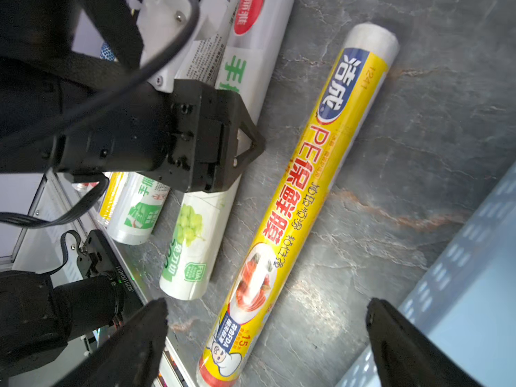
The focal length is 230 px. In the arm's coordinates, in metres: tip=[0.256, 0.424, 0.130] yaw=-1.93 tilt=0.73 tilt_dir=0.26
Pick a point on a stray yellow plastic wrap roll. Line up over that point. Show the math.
Stray yellow plastic wrap roll: at (370, 47)
Going straight down, the gripper lands at: (328, 262)
Error right in the picture: about 0.041 m
Error up in the picture: about 0.147 m
Picture right, in the arm's axes = (cos(yaw), sin(yaw)) = (cos(-1.93), sin(-1.93)) = (-0.352, -0.936)
Picture up, in the arm's axes = (-sin(yaw), cos(yaw)) = (0.936, -0.352)
Move = error right * picture right + error up * picture up = 0.041 * (-0.352, -0.936) + 0.147 * (0.936, -0.352) = (0.123, -0.090) m
Goal = tip + move = (0.256, 0.424) + (0.123, -0.090) = (0.379, 0.334) m
Length of the move = sqrt(0.123^2 + (-0.090)^2) = 0.152 m
Lined up already (within 0.02 m)? 0.152 >= 0.02, so no
